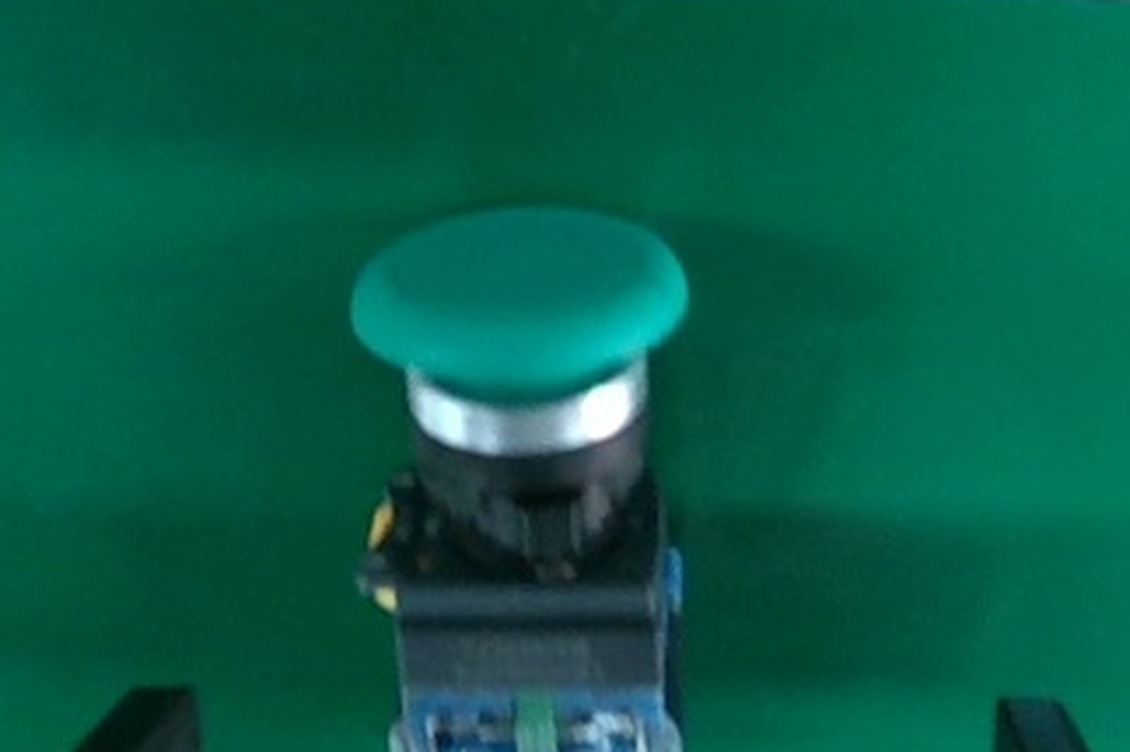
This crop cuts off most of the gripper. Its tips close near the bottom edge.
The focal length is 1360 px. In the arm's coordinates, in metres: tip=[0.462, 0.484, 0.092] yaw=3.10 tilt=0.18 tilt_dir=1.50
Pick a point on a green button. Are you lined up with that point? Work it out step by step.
Green button: pixel (516, 515)
Spot straight below the gripper: (610, 709)
Offset right in the image ≈ -0.011 m
Offset up in the image ≈ 0.026 m
Image right, in the arm's axes = (cos(yaw), sin(yaw)) = (cos(3.10), sin(3.10)) = (-0.999, 0.042)
Image up, in the arm's axes = (-sin(yaw), cos(yaw)) = (-0.042, -0.999)
Move = offset right · image right + offset up · image up = -0.011 · (-0.999, 0.042) + 0.026 · (-0.042, -0.999) = (0.010, -0.026) m
Goal = tip + move = (0.462, 0.484) + (0.010, -0.026) = (0.472, 0.458) m
Length of the move = √(0.010² + (-0.026)²) = 0.028 m
Lined up (within 0.02 m)? 0.028 ≥ 0.02, so no
